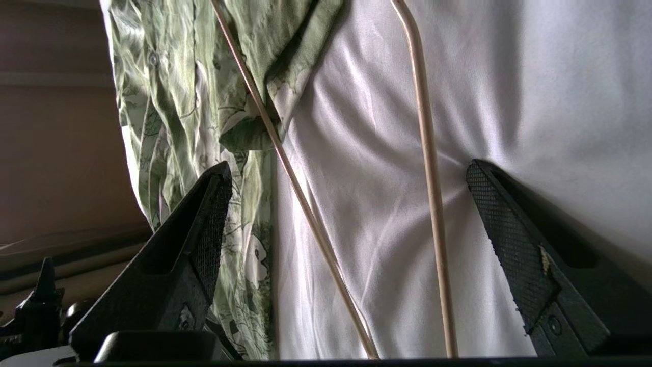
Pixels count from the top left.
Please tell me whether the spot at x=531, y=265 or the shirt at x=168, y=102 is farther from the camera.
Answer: shirt at x=168, y=102
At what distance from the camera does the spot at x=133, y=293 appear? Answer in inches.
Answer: 2.6
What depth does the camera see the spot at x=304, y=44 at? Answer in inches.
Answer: 6.2
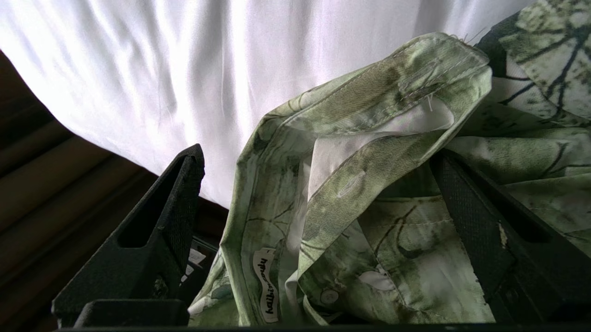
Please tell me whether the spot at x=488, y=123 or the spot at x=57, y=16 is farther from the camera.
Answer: spot at x=57, y=16
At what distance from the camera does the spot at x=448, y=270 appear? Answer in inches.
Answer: 6.7
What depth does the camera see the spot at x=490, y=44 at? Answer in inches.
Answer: 4.5
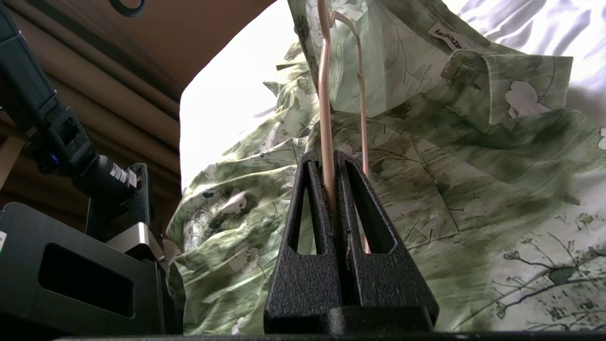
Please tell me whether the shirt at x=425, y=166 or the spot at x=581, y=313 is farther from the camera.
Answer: shirt at x=425, y=166
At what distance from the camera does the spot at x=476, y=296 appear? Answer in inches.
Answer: 9.6
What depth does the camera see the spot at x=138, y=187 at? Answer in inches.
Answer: 27.7
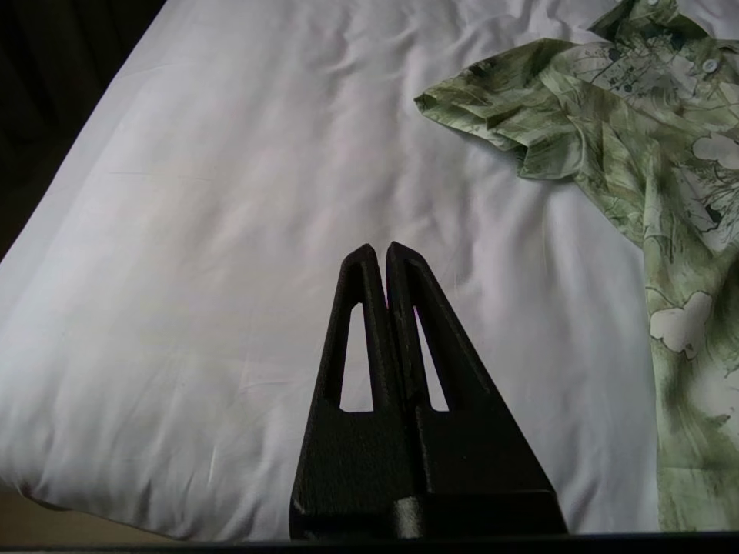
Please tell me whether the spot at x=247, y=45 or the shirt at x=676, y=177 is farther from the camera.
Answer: spot at x=247, y=45
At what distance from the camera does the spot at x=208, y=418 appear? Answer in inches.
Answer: 11.5
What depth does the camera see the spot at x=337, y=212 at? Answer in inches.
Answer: 15.5
